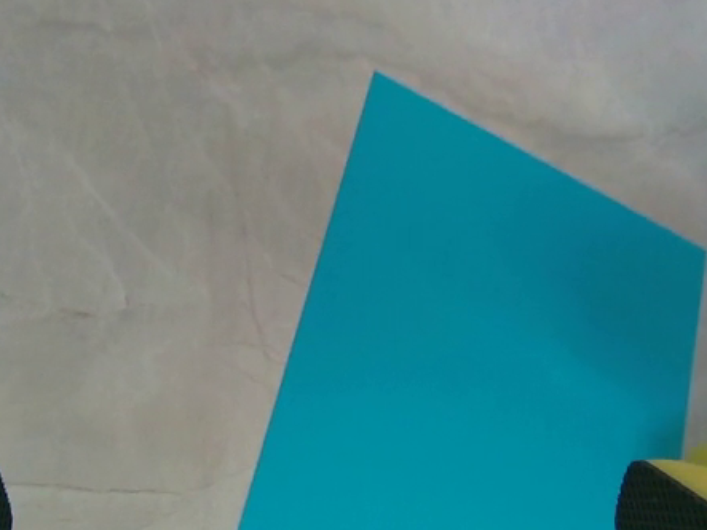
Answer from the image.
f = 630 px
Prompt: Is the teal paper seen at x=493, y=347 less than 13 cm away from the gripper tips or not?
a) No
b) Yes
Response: a

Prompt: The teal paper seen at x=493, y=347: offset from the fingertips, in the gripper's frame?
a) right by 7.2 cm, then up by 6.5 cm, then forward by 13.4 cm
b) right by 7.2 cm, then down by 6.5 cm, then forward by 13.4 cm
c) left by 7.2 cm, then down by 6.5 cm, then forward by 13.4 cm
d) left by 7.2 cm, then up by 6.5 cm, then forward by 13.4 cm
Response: b

